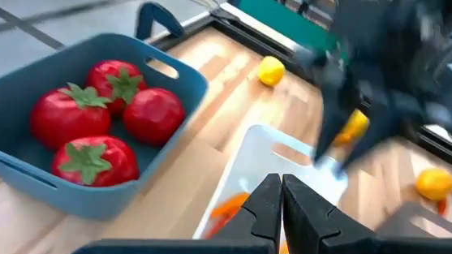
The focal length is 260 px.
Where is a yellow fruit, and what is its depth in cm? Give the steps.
Position in the image: (270, 66)
Opposite edges: (264, 83), (277, 59)
Apparent span = √((277 − 264)² + (83 − 59)²) = 27 px
Physical span ≈ 5.5 cm
Depth = focal length × physical span / apparent span = 260 × 5.5 / 27 = 53.0 cm
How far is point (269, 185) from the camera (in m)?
0.092
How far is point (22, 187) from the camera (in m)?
0.228
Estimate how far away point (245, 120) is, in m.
0.438
